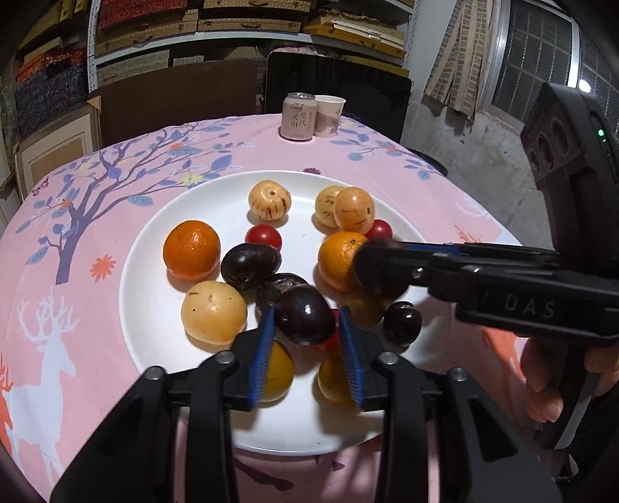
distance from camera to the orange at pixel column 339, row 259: 16.9 cm
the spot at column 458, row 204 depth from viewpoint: 33.7 cm
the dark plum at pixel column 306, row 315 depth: 11.0 cm
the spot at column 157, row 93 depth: 78.1 cm
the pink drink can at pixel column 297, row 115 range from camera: 38.4 cm
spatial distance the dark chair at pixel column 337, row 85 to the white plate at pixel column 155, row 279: 136.2 cm
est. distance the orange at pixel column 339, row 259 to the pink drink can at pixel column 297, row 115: 34.0 cm
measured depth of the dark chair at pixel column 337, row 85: 107.7 cm
